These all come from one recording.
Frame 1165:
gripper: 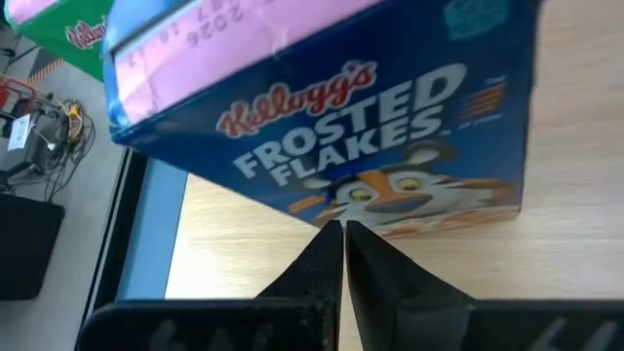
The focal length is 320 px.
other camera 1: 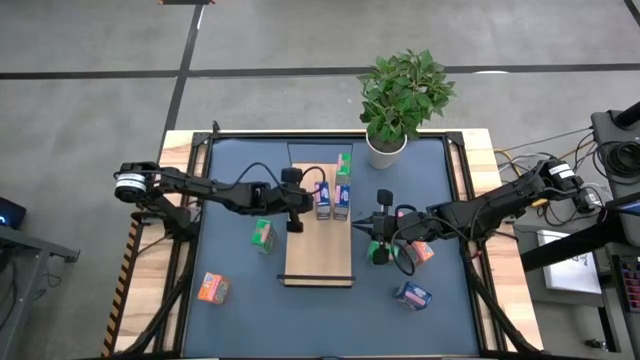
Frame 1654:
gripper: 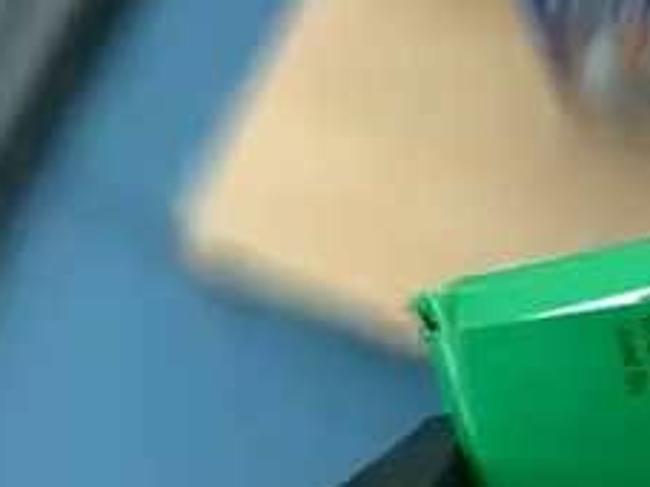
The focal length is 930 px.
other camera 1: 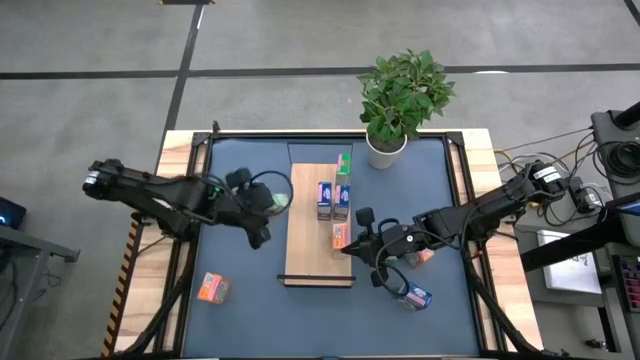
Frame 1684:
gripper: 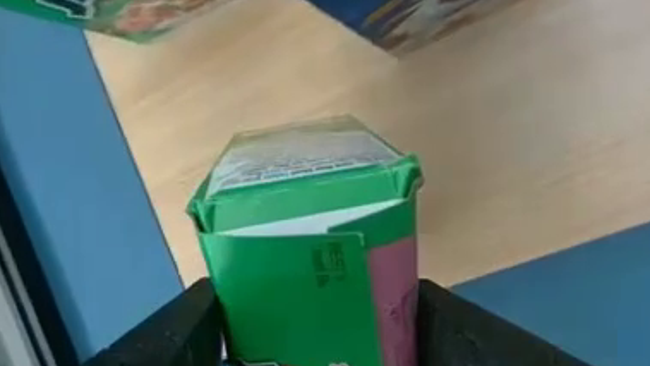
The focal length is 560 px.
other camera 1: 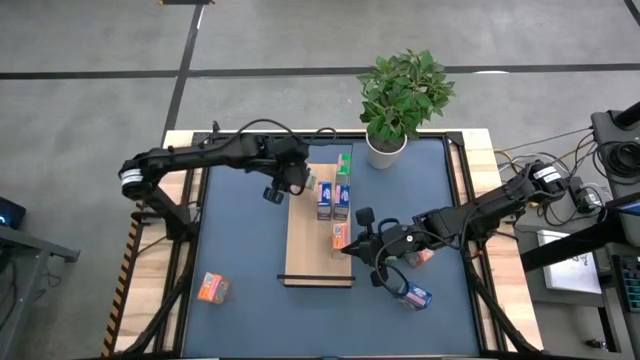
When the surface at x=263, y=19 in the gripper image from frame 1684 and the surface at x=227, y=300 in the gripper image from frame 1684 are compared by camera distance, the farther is the surface at x=263, y=19 in the gripper image from frame 1684.
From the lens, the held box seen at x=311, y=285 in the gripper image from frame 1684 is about 88 mm away.
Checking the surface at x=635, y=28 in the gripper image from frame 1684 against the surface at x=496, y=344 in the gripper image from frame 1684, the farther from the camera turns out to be the surface at x=635, y=28 in the gripper image from frame 1684.
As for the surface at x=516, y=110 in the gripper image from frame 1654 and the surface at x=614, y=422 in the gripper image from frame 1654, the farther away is the surface at x=516, y=110 in the gripper image from frame 1654.
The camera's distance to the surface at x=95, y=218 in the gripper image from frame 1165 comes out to 1938 mm.
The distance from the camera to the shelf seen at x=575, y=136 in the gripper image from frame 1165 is 128 mm.
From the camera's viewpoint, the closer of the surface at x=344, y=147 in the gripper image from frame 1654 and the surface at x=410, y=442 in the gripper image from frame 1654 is the surface at x=410, y=442 in the gripper image from frame 1654.
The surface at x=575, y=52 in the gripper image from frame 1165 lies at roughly 136 mm from the camera.
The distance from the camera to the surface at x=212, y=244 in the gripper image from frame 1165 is 204 mm.
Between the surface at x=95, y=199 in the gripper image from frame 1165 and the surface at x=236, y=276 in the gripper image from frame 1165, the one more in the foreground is the surface at x=236, y=276 in the gripper image from frame 1165.
